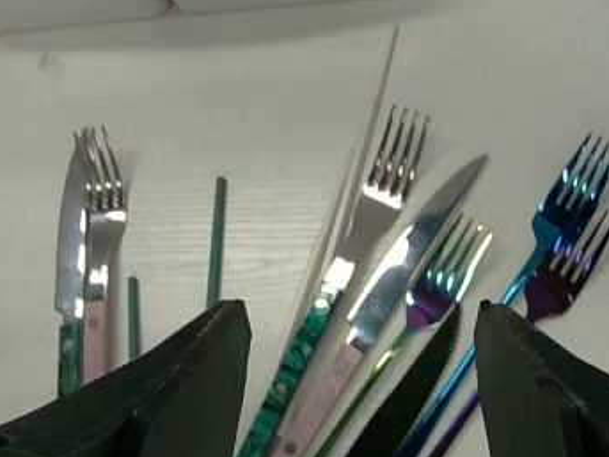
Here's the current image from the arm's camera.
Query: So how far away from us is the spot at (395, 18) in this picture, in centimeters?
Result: 39.7 centimeters
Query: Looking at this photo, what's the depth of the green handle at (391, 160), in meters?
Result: 0.372 meters
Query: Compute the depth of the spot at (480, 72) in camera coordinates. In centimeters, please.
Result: 37.3 centimeters
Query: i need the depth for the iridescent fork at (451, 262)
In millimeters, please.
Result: 347 millimeters
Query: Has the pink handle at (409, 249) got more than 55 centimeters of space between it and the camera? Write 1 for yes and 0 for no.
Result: 0
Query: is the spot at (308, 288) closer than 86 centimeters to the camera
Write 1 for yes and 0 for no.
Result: 1
